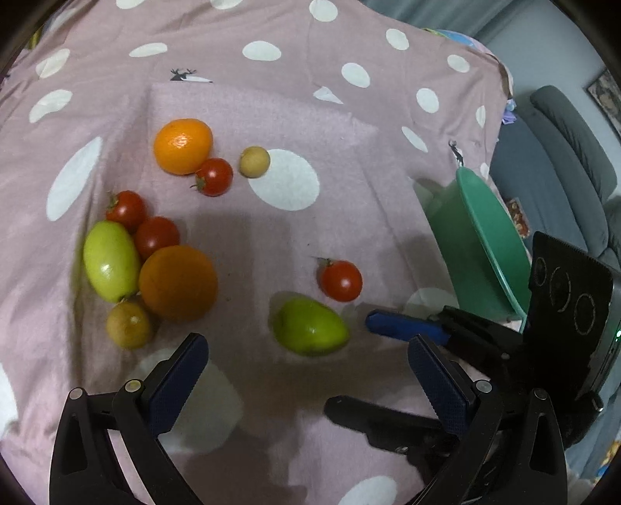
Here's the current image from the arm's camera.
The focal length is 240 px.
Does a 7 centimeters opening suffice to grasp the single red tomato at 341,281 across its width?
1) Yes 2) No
1
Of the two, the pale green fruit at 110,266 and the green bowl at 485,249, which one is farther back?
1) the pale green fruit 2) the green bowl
2
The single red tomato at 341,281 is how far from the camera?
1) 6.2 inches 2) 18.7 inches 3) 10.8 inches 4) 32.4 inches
1
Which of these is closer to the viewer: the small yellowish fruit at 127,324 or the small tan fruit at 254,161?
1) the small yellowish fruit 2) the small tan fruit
1
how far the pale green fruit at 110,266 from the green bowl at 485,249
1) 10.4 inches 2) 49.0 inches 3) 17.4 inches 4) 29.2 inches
1
